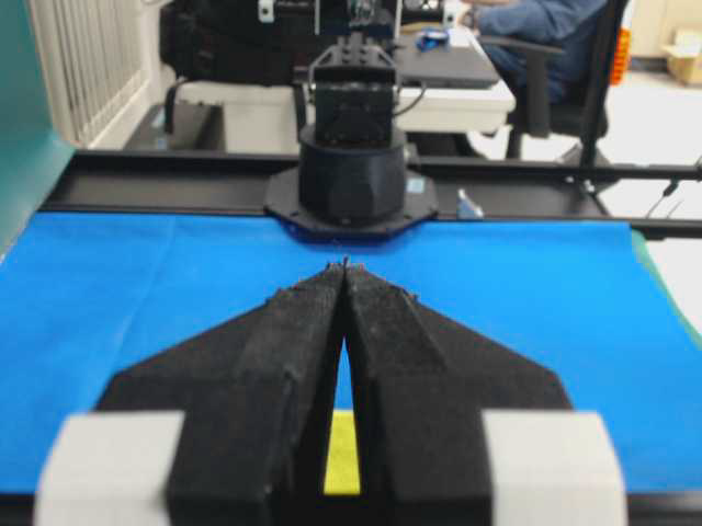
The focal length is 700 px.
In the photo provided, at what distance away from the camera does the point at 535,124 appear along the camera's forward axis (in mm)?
1933

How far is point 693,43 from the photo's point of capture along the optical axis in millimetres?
3893

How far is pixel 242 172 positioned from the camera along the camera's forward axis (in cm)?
65.6

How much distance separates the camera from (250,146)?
1126mm

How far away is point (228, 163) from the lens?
65.6 cm

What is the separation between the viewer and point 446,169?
0.664 meters
